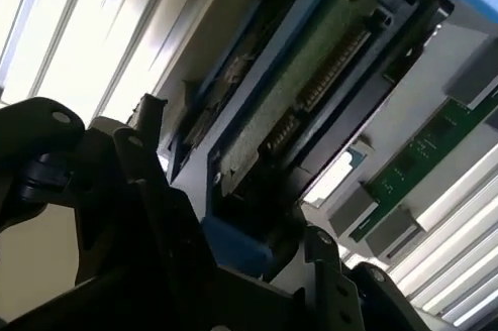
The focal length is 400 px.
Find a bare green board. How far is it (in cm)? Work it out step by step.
Location: (455, 120)
Opposite edges: (416, 134), (441, 160)
Size in the image = √((441 - 416)² + (160 - 134)²) = 36 px
True size ≈ 2.3 cm
Distance = focal length · true size / size in the image = 400 · 2.3 / 36 = 25.6 cm
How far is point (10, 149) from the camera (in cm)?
8.6
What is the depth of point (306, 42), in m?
0.10
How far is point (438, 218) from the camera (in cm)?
29.4
